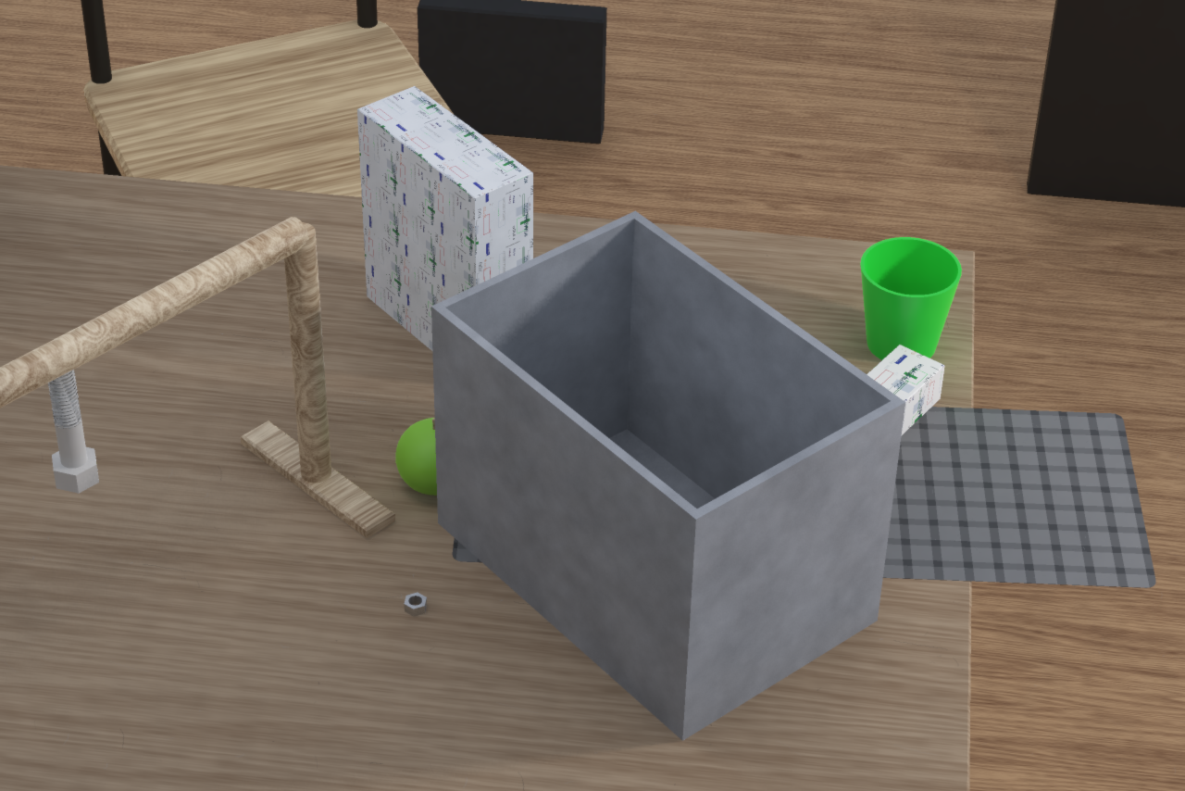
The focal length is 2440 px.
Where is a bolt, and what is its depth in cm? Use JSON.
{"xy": [70, 438], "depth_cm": 176.6}
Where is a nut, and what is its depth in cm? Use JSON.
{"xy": [415, 600], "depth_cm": 189.3}
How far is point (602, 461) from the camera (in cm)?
171.8
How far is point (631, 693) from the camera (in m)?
1.822
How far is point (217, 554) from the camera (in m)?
1.934
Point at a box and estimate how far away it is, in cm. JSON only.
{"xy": [435, 207], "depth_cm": 202.7}
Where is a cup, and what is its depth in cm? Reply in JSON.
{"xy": [907, 294], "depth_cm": 216.1}
